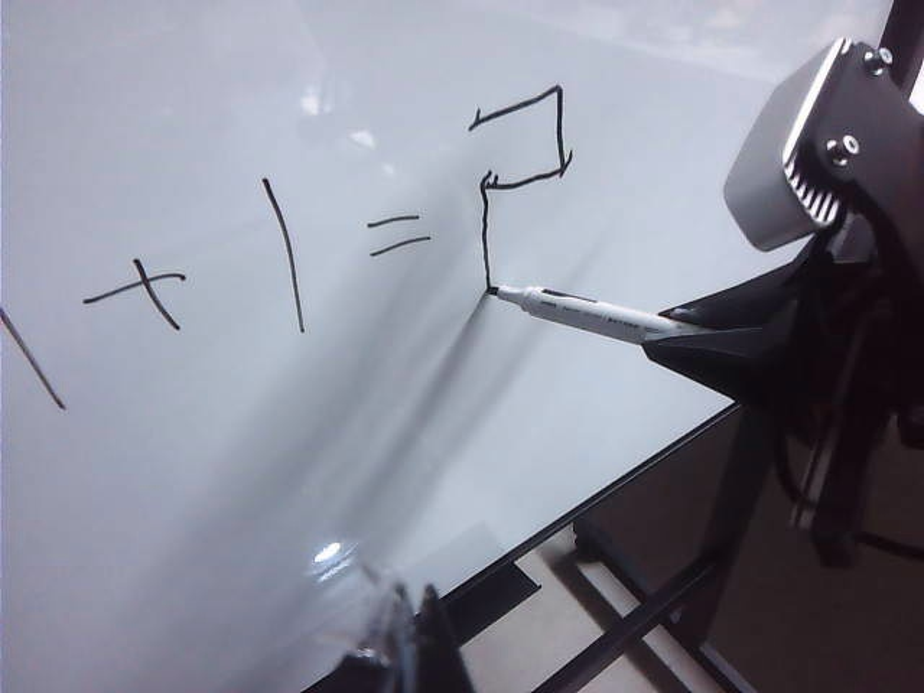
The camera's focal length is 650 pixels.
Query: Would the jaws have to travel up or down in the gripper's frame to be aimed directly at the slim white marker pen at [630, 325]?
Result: In the gripper frame, the vertical direction toward the slim white marker pen at [630, 325] is down.
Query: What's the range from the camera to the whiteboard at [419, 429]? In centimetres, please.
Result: The camera sees the whiteboard at [419, 429] at a depth of 36.8 cm.
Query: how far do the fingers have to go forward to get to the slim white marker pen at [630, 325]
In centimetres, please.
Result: Counting only the direction the gripper points, the slim white marker pen at [630, 325] is ahead of the jaw tips by 20.3 cm.
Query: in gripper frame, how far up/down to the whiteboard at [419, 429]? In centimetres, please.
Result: The TCP, moving up or down in the gripper's own frame to center on the whiteboard at [419, 429], needs to go 13.9 cm down.
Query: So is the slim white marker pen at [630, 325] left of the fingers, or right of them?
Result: Relative to the gripper, the slim white marker pen at [630, 325] is on the right.
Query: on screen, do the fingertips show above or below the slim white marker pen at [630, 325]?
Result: In the picture, the fingertips are below the slim white marker pen at [630, 325].
